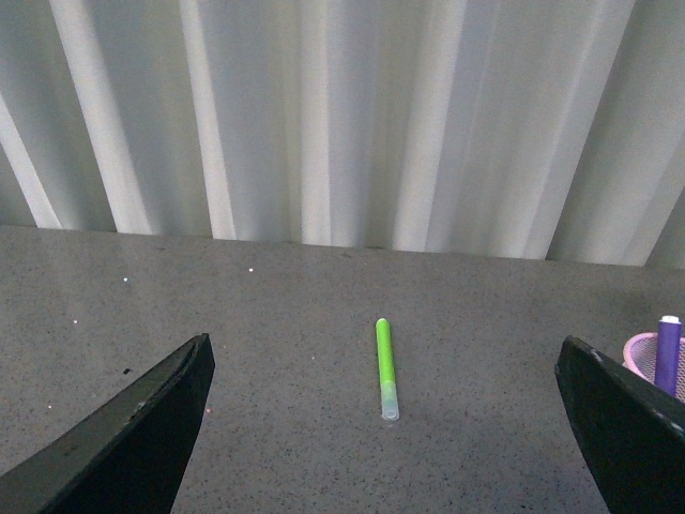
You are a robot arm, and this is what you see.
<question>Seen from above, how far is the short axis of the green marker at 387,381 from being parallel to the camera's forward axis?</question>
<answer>89°.</answer>
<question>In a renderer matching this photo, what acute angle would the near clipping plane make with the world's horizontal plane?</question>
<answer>59°.</answer>
